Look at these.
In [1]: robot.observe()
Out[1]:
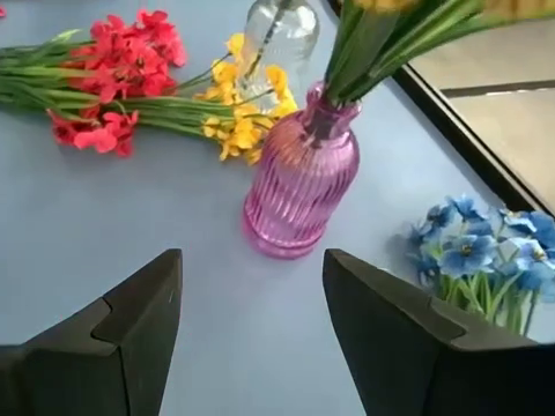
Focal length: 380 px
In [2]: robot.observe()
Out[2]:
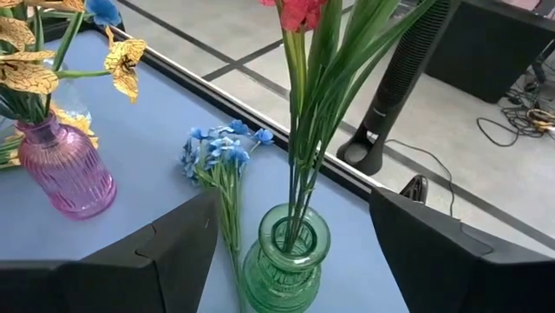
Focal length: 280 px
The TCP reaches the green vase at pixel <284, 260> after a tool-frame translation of 1 centimeter left, 7 centimeters down and 5 centimeters forward.
